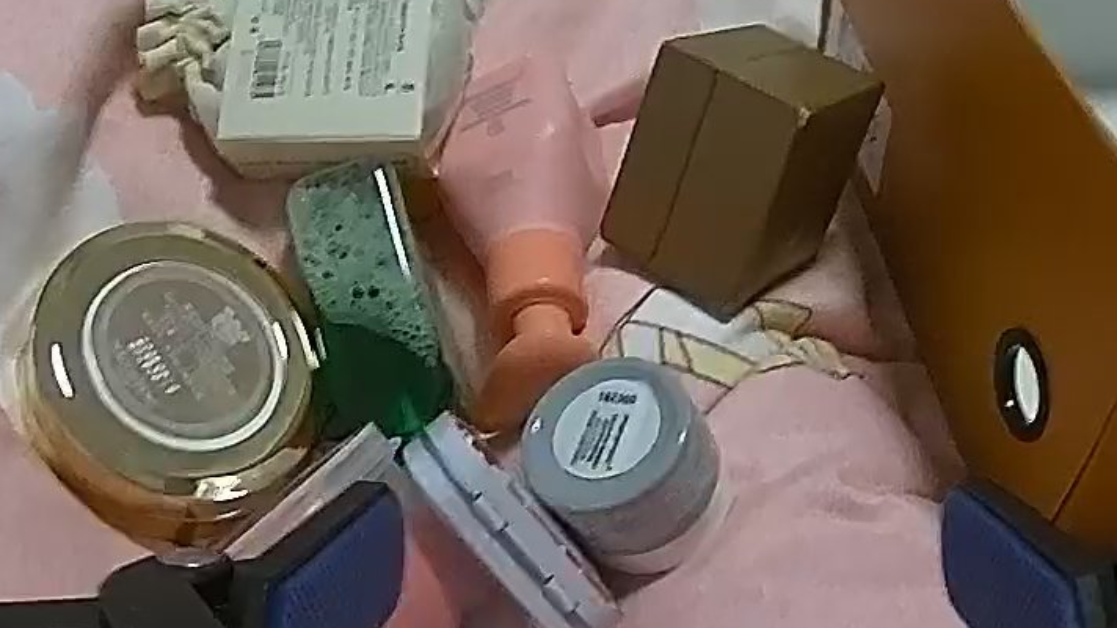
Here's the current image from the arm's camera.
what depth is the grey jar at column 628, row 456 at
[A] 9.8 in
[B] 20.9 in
[A] 9.8 in
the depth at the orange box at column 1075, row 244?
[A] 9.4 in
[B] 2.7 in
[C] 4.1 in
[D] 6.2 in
[A] 9.4 in
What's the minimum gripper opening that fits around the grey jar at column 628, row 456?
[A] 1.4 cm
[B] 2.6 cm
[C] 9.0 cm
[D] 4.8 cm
[D] 4.8 cm
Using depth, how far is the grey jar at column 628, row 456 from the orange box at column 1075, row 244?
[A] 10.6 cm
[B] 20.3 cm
[A] 10.6 cm
